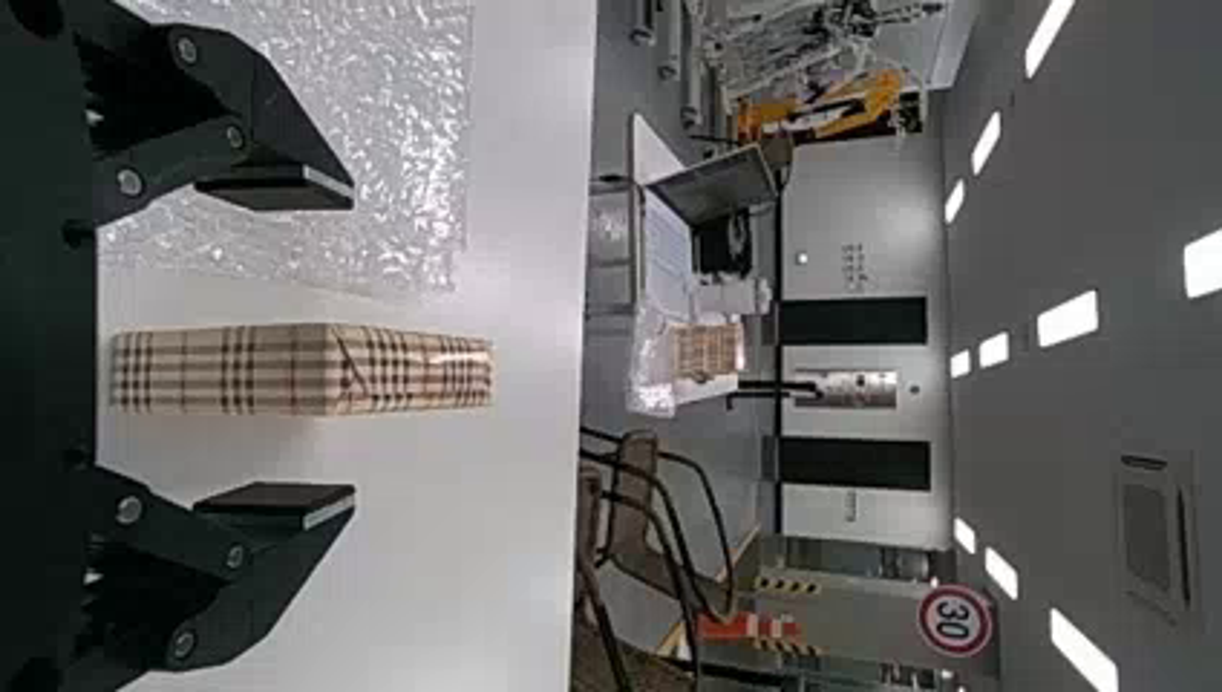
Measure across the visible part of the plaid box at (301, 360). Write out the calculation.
True size ≈ 2.9 cm
Edges: (301, 324), (301, 413)
Size in pixels = 413 - 324 = 89 px
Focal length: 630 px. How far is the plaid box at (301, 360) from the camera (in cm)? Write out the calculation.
Depth = focal length * true size / size in pixels = 630 * 2.9 / 89 = 20.5 cm
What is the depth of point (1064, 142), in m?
4.782
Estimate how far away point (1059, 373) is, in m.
4.956
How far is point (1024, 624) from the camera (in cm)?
573.0
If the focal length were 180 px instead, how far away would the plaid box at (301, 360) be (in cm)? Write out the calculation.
Depth = focal length * true size / size in pixels = 180 * 2.9 / 89 = 5.9 cm
